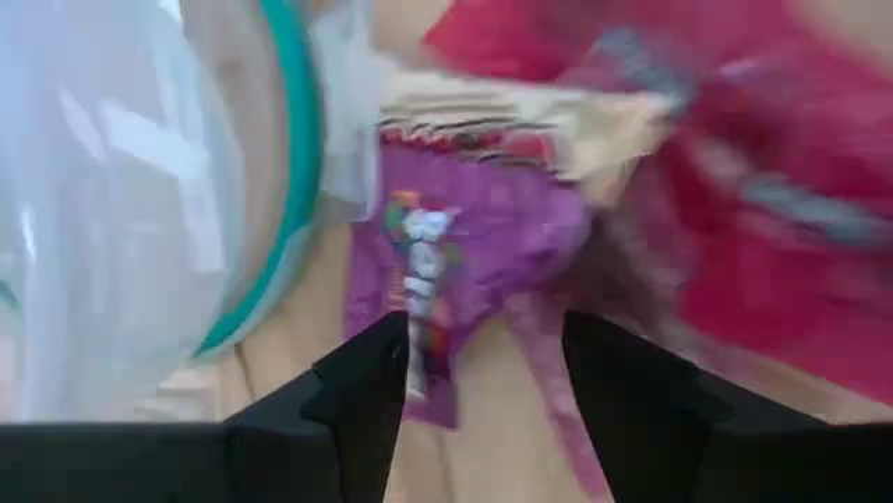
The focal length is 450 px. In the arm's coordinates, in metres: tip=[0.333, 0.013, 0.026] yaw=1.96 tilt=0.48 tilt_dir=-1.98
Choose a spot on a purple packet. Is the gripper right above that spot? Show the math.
Purple packet: pixel (452, 268)
Going straight down, the gripper lands at: (512, 318)
Error right in the picture ≈ -0.010 m
Error up in the picture ≈ 0.016 m
Picture right, in the arm's axes = (cos(yaw), sin(yaw)) = (cos(1.96), sin(1.96)) = (-0.379, 0.925)
Picture up, in the arm's axes = (-sin(yaw), cos(yaw)) = (-0.925, -0.379)
Move = error right × picture right + error up × picture up = -0.010 × (-0.379, 0.925) + 0.016 × (-0.925, -0.379) = (-0.011, -0.015) m
Goal = tip + move = (0.333, 0.013) + (-0.011, -0.015) = (0.322, -0.002) m
Distance to move = √((-0.011)² + (-0.015)²) = 0.019 m
Lined up (within 0.02 m)? 0.019 < 0.02, so yes
